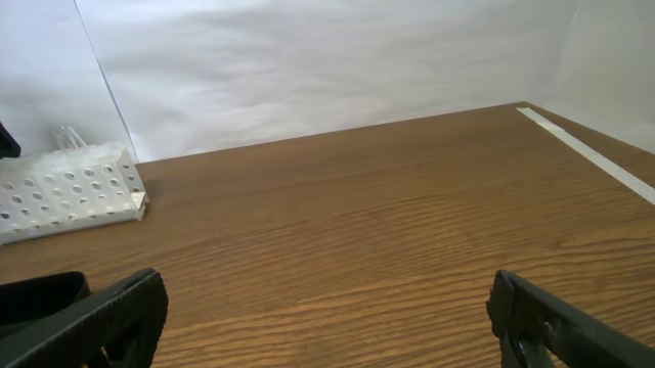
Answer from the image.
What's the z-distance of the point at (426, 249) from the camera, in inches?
about 14.1 inches

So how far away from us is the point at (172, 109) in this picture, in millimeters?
about 574 millimeters

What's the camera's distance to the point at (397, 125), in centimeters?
about 65.7 centimeters

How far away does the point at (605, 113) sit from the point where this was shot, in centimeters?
about 69.0 centimeters

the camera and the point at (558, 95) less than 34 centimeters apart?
no

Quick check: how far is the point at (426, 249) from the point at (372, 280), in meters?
about 0.073 meters

